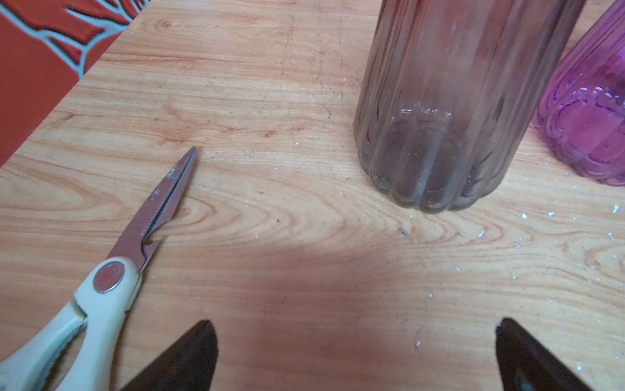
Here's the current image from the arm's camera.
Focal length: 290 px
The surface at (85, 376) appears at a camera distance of 15.6 centimeters.
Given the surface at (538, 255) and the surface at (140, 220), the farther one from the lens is the surface at (140, 220).
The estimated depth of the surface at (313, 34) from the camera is 28.1 centimeters.
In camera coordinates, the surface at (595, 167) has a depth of 16.5 centimeters.
